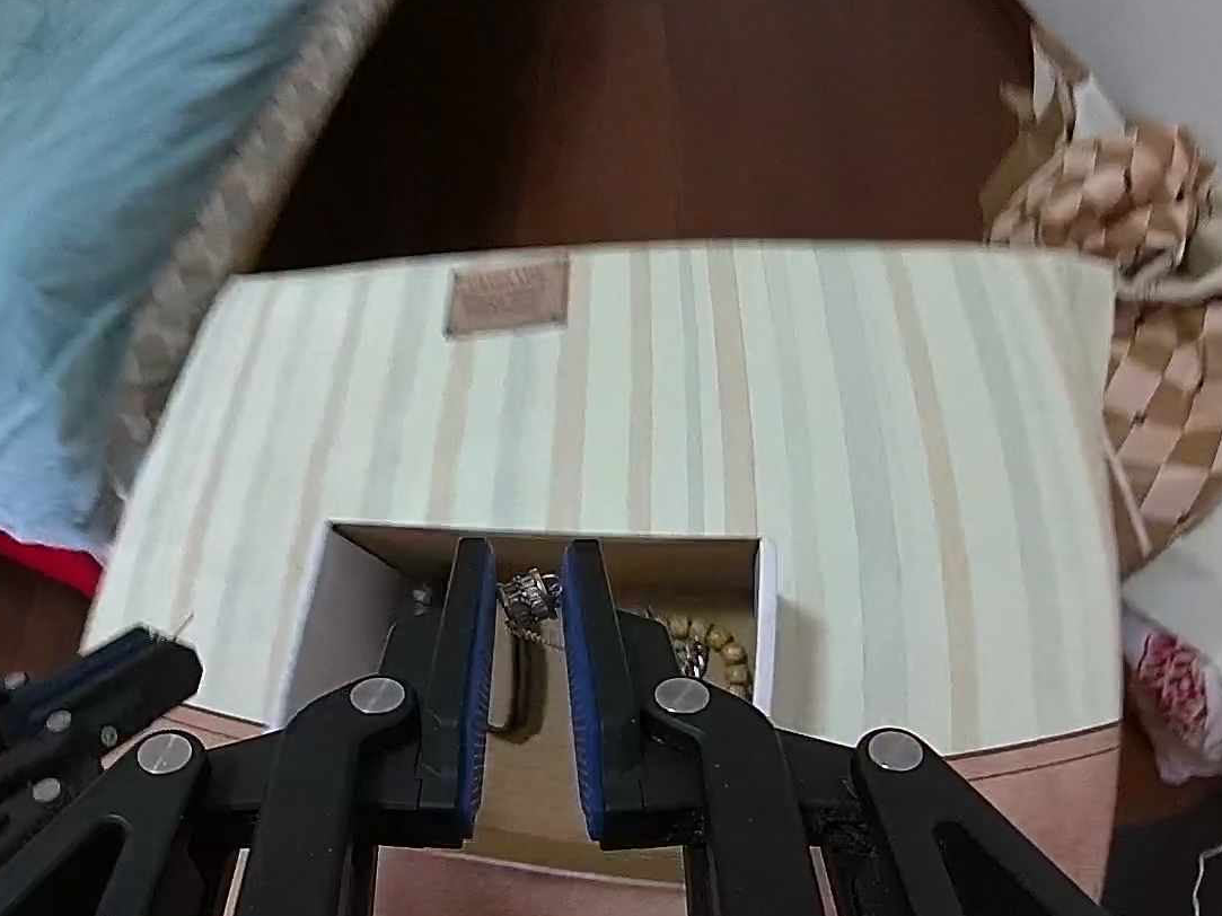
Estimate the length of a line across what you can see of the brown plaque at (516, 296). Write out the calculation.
Physical size: about 7.2 cm
Opposite edges: (449, 304), (568, 290)
Size in pixels = sqrt((568 - 449)^2 + (304 - 290)^2) = 120 px
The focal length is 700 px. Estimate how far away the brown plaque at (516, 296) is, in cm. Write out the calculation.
Distance from the camera = focal length * physical size / size in pixels = 700 * 7.2 / 120 = 42.0 cm
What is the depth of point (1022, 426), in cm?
26.8
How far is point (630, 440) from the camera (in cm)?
33.3
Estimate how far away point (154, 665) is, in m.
0.154
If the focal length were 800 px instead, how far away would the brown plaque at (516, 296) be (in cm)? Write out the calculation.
Distance from the camera = focal length * physical size / size in pixels = 800 * 7.2 / 120 = 48.0 cm
